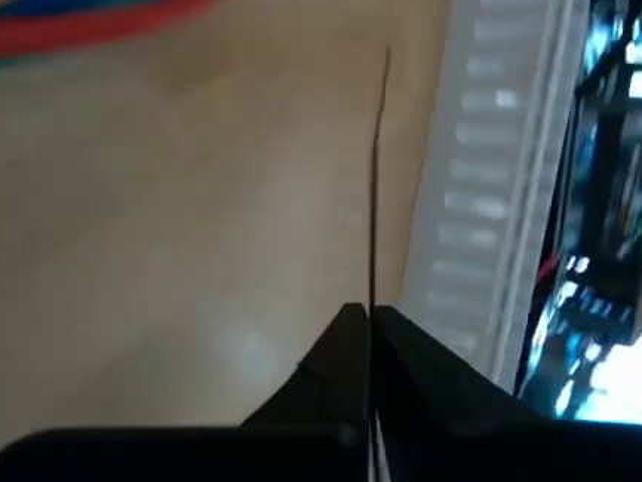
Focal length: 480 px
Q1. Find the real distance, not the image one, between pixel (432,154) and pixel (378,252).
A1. 6.5cm

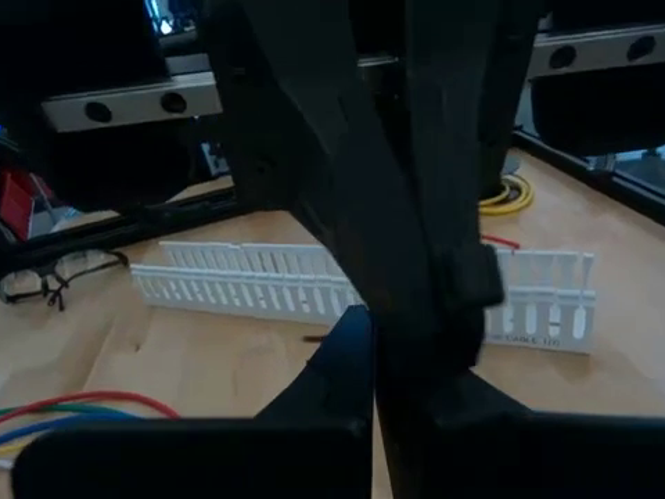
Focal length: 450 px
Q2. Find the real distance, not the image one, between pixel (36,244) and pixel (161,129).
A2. 60.9cm

